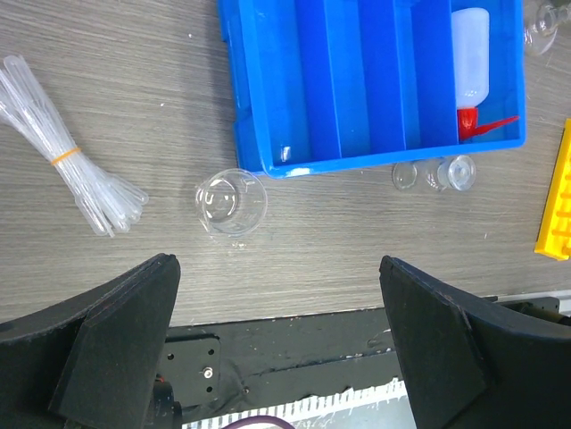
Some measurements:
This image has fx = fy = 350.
Q1. Determine whether pixel [139, 87] is positioned at a distance of less than 40 centimeters from the camera. Answer yes or no.
A1. yes

Q2. Camera distance of pixel [25, 79] in centimeters? Answer in a sentence.
A2. Along the camera's viewing axis, pixel [25, 79] is 26.7 centimeters out.

Q3. i need the depth for pixel [61, 232]
In centimeters, please. Answer in a sentence.
A3. The picture puts pixel [61, 232] at a depth of 30.1 centimeters.

